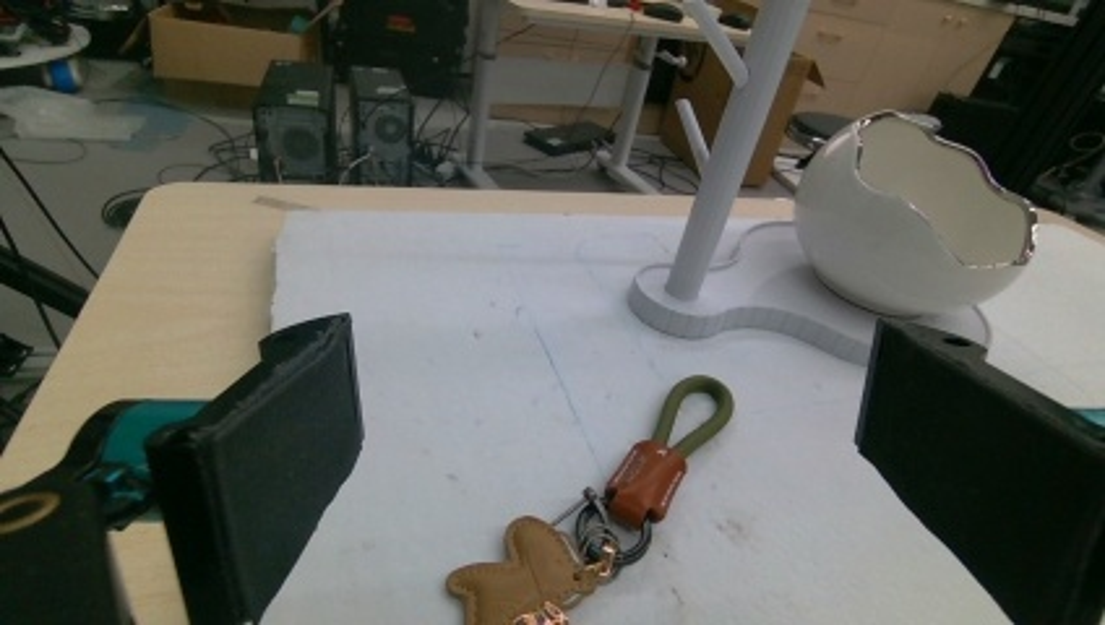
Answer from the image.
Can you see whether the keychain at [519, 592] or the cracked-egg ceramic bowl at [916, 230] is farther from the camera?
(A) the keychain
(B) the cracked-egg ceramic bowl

B

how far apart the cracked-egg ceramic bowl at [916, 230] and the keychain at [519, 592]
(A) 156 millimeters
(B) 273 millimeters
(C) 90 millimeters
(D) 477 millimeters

B

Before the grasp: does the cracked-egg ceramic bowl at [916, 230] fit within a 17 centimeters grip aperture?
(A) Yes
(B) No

A

